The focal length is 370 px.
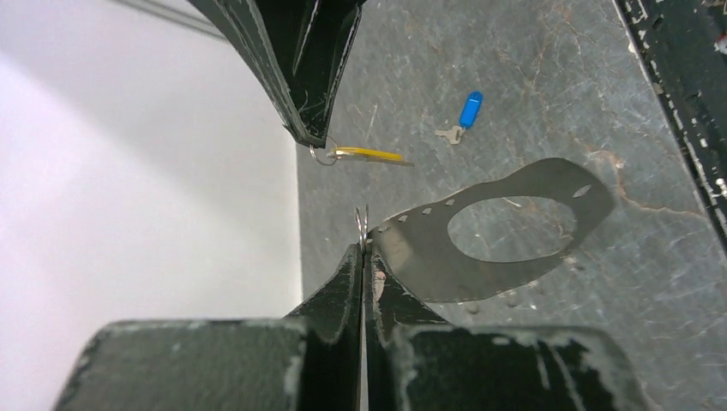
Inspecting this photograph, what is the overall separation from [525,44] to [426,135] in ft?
0.580

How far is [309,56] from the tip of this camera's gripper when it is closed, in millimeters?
109

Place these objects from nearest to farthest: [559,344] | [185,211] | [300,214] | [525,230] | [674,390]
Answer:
1. [559,344]
2. [674,390]
3. [525,230]
4. [185,211]
5. [300,214]

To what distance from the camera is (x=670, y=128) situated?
1.003ft

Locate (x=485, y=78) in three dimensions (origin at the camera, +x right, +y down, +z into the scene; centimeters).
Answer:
(14.8, -16.4, 47.1)

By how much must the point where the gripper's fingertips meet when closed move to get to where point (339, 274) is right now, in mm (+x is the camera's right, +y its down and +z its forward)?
(-7, 2, -37)

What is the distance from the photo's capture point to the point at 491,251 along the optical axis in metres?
0.434

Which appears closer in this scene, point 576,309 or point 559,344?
point 559,344

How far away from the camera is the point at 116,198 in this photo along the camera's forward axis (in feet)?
2.305

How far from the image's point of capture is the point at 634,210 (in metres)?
0.320

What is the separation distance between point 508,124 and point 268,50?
13.18 inches

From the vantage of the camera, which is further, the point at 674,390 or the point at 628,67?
the point at 628,67

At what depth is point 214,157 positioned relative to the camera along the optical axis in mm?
842

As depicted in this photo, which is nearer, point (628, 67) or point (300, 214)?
point (628, 67)

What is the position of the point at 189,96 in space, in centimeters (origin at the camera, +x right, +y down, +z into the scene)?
(-41.8, -25.6, 85.4)

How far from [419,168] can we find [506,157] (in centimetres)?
14.8

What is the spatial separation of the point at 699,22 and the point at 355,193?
505 millimetres

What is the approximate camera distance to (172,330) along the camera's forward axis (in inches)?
1.33

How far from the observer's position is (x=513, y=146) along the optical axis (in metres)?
0.425

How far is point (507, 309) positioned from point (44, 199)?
30.18 inches

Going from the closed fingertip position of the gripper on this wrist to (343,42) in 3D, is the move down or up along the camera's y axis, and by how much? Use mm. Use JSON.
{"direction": "up", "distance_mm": 107}

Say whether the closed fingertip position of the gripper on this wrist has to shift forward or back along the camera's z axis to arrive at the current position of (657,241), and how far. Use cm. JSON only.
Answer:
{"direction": "forward", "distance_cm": 15.5}

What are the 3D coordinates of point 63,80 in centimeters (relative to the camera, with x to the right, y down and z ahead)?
(-59.6, -24.5, 71.6)

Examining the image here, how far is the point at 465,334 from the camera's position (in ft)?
0.109

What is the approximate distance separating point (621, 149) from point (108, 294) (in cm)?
78.5

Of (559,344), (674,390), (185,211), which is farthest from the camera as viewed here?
(185,211)

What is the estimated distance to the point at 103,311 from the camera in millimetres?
636
